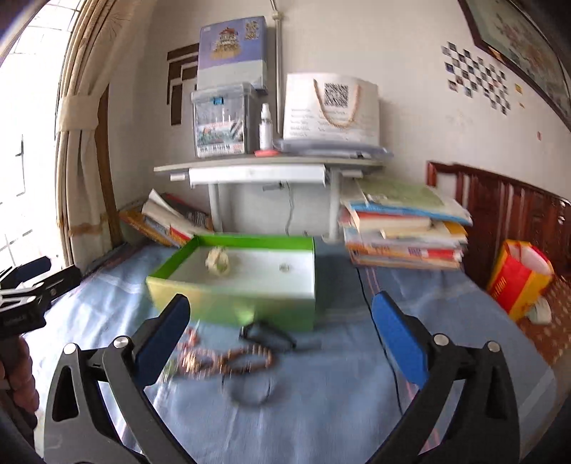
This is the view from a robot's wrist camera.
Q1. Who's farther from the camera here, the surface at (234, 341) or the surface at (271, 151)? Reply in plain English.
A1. Out of the surface at (234, 341) and the surface at (271, 151), the one further from the camera is the surface at (271, 151).

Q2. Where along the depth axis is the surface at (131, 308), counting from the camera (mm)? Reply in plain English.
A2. The camera is separated from the surface at (131, 308) by 329mm.

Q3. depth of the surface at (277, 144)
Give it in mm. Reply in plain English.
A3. Measured from the camera, the surface at (277, 144) is 407mm away.

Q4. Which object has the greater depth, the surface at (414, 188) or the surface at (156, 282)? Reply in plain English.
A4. Depth comparison of the surface at (414, 188) and the surface at (156, 282): the farther is the surface at (414, 188).

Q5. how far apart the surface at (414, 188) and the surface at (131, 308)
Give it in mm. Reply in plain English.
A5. The direct distance between the surface at (414, 188) and the surface at (131, 308) works out to 702mm.

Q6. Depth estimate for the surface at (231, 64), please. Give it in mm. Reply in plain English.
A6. Judging by eye, the surface at (231, 64) is 459mm from the camera.

